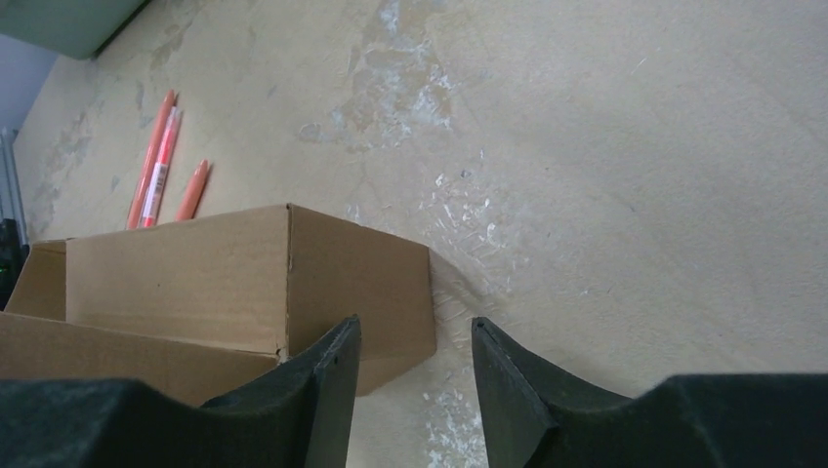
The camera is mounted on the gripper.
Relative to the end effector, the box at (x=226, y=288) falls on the left.
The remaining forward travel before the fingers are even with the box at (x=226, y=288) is 1.8 cm.
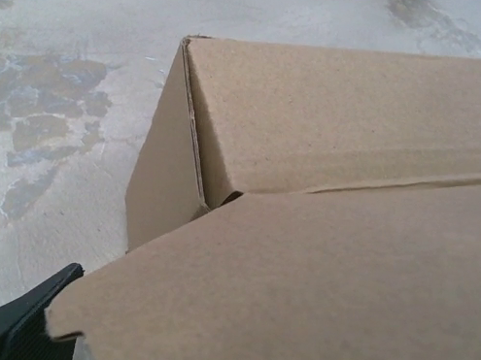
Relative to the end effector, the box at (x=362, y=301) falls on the right.
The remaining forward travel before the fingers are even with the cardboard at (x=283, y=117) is 0.8 cm.
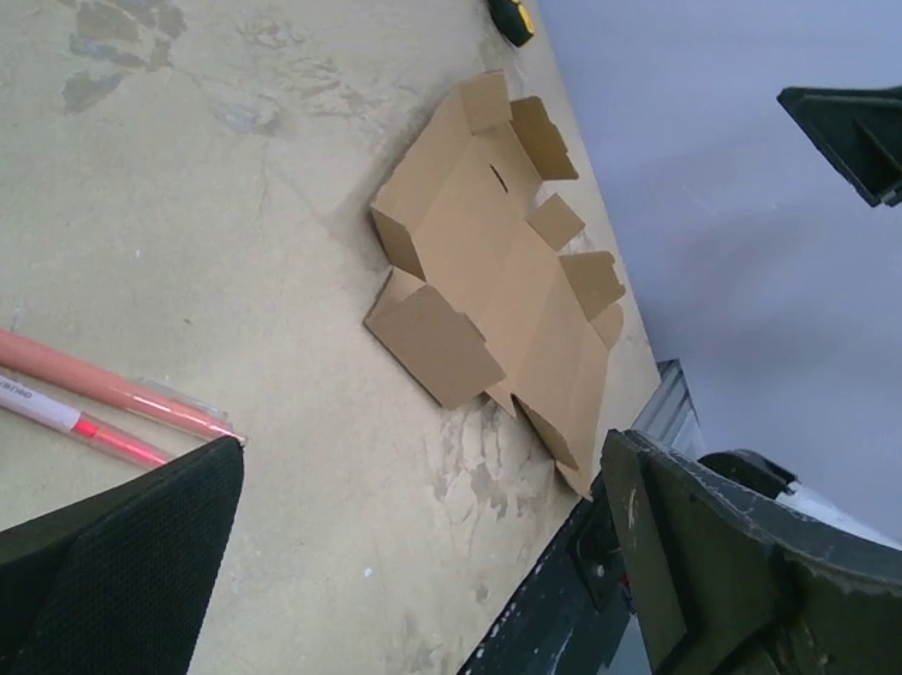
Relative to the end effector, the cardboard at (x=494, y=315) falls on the right.
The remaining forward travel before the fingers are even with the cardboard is 26.6 cm.
